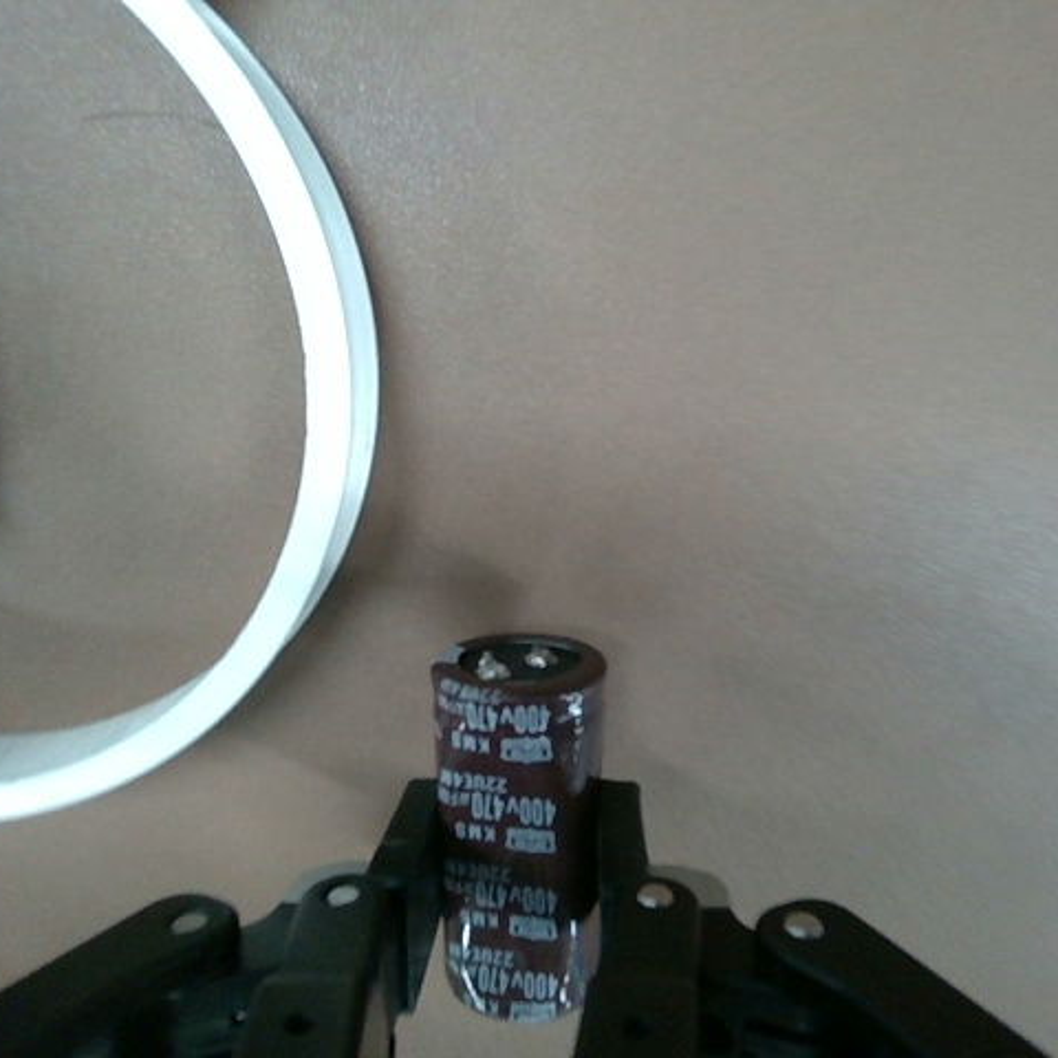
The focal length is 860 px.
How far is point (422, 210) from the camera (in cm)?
15.6
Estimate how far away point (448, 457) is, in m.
0.166
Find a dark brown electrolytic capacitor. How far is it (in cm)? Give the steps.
Position in the image: (519, 774)
Edges: (444, 827), (591, 827)
Apparent span = 591 - 444 = 147 px
Real span ~ 2.5 cm
Depth = focal length * real span / apparent span = 860 * 2.5 / 147 = 14.6 cm
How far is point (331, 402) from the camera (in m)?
0.141
